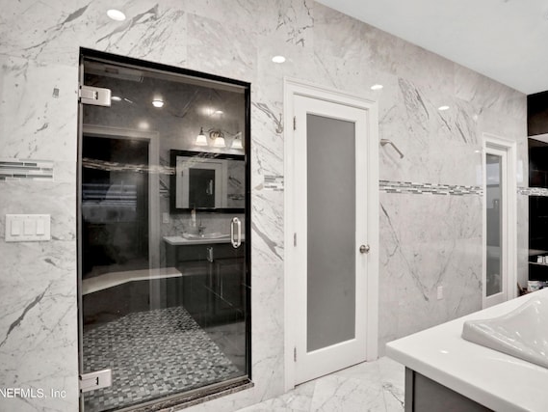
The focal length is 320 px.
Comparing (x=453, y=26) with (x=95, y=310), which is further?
(x=453, y=26)

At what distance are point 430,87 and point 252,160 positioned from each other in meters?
2.12

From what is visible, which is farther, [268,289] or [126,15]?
[268,289]

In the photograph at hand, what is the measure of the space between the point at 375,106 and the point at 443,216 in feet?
4.43

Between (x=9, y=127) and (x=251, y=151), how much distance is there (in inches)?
47.9

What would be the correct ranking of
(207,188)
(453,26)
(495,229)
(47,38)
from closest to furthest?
(47,38) < (207,188) < (453,26) < (495,229)

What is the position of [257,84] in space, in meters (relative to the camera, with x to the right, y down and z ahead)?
(-0.11, -0.78, 2.07)

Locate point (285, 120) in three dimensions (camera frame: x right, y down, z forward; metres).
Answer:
(0.08, -0.58, 2.18)

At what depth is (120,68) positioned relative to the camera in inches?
67.2

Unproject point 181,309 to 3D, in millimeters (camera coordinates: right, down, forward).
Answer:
(-547, 609, 1899)

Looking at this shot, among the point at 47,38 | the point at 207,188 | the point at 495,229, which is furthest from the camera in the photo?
the point at 495,229

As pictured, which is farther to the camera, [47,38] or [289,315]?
[289,315]

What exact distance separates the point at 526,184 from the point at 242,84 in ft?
13.6

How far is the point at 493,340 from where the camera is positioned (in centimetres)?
93

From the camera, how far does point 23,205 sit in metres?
1.45

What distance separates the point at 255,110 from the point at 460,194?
98.1 inches

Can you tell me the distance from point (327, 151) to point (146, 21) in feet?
4.67

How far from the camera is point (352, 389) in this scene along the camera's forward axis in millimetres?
2246

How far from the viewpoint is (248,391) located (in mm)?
2023

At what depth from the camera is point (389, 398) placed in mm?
2141

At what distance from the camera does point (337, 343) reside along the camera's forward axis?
249 cm

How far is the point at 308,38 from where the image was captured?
7.55 ft

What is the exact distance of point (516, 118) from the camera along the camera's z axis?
4116mm
